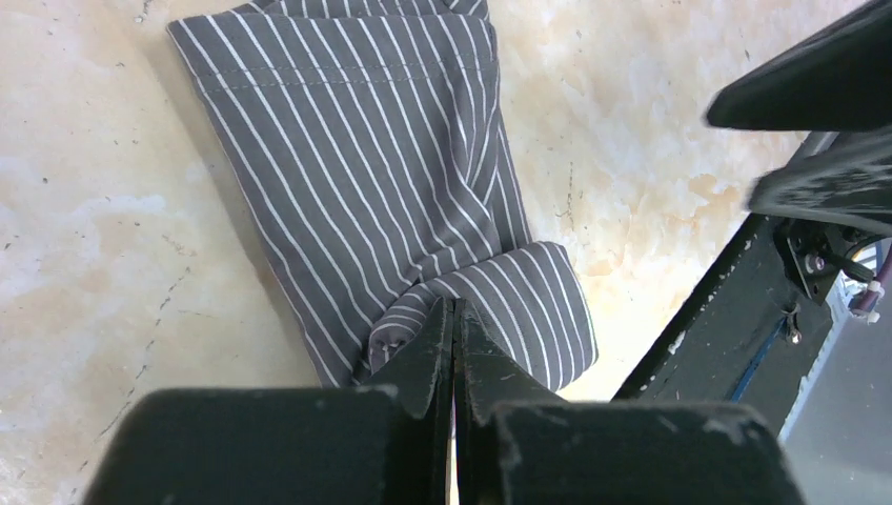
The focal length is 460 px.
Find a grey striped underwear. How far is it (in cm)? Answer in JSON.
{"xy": [348, 84], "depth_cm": 14.5}
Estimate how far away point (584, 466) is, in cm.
3.1
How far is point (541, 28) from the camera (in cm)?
20.6
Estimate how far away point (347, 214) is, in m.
0.15
